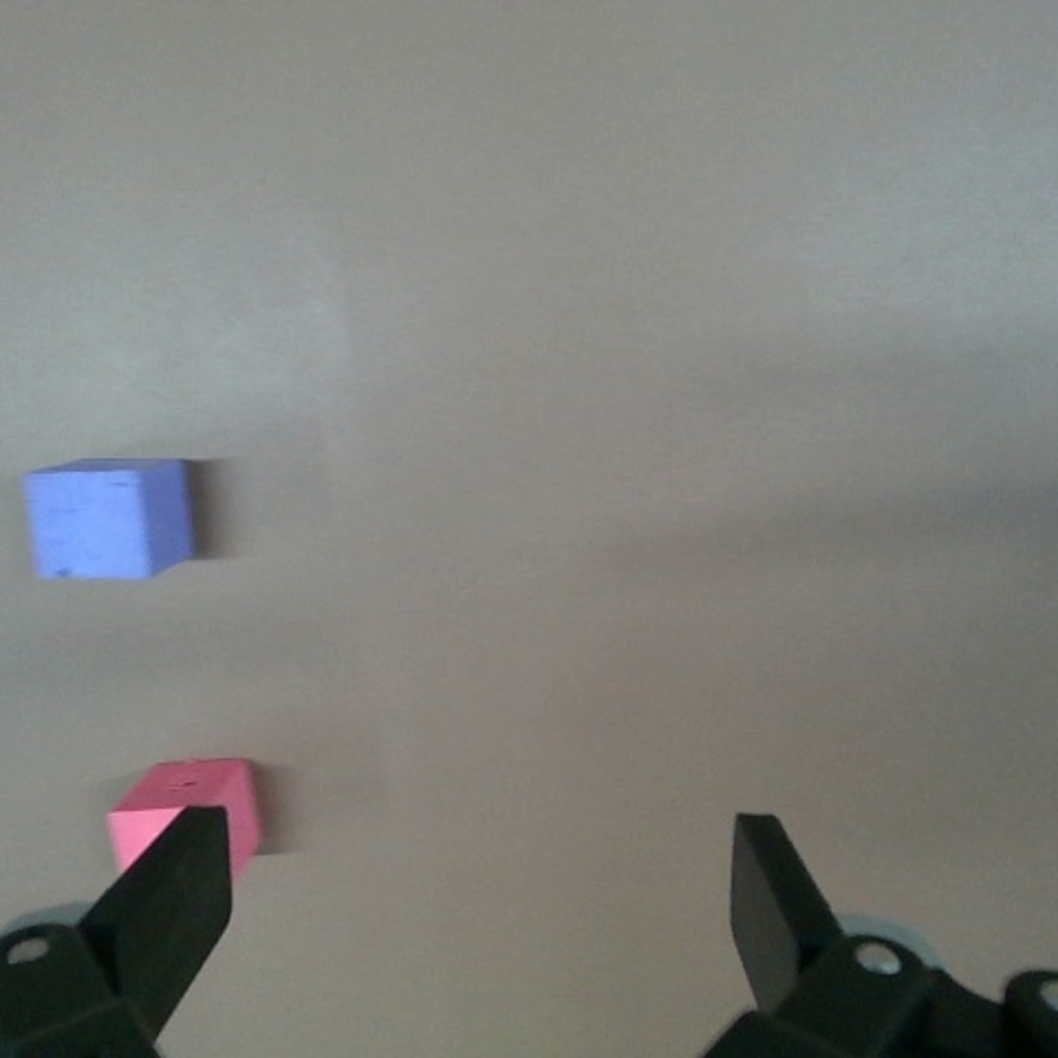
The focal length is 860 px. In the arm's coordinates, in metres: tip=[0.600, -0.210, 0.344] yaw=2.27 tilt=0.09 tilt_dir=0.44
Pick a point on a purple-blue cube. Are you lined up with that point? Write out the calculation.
Purple-blue cube: pixel (109, 519)
Spot straight below the gripper: (531, 542)
Error right in the image: about -0.222 m
Error up in the image: about 0.028 m
Image right, in the arm's axes = (cos(yaw), sin(yaw)) = (cos(2.27), sin(2.27)) = (-0.644, 0.765)
Image up, in the arm's axes = (-sin(yaw), cos(yaw)) = (-0.765, -0.644)
Move = error right * image right + error up * image up = -0.222 * (-0.644, 0.765) + 0.028 * (-0.765, -0.644) = (0.122, -0.188) m
New position = tip + move = (0.600, -0.210) + (0.122, -0.188) = (0.722, -0.398) m
Distance to move = sqrt(0.122^2 + (-0.188)^2) = 0.224 m
Lined up (within 0.02 m)? 0.224 >= 0.02, so no
